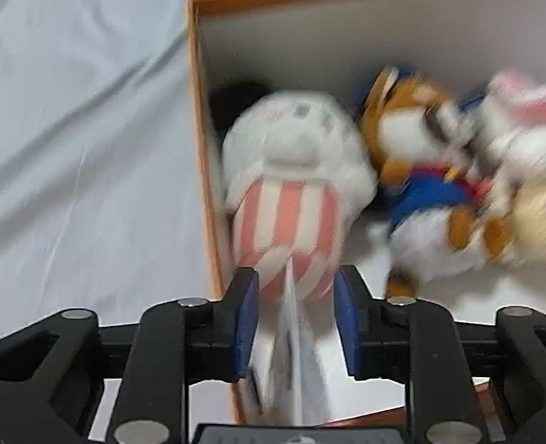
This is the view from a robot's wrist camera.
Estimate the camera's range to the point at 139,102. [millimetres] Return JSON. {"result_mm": 366}
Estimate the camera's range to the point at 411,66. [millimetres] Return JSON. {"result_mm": 312}
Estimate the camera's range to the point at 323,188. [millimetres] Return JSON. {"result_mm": 253}
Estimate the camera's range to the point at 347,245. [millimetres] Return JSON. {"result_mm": 299}
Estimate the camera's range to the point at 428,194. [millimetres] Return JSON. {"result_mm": 263}
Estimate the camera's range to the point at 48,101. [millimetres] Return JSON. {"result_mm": 375}
